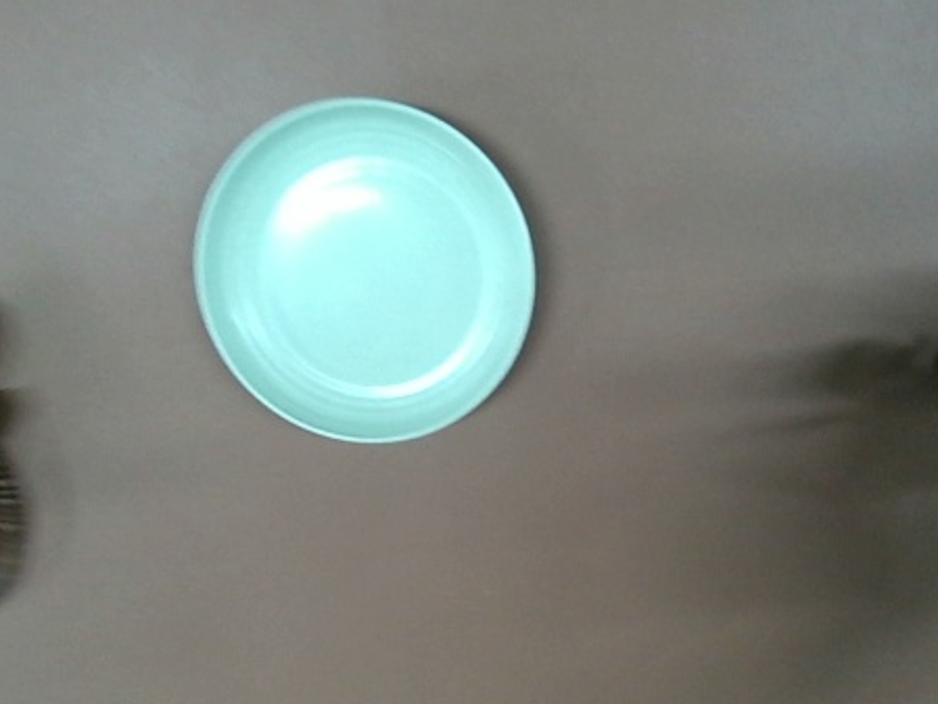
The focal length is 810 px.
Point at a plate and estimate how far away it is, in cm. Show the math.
Position in the image: (366, 264)
Edge pixels: (364, 99), (364, 441)
Apparent size = 441 - 99 = 342 px
Physical size ≈ 19.9 cm
Distance from the camera = focal length × physical size / apparent size = 810 × 19.9 / 342 = 47.1 cm
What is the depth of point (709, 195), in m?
0.465
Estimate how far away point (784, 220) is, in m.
0.467
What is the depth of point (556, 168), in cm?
46.7
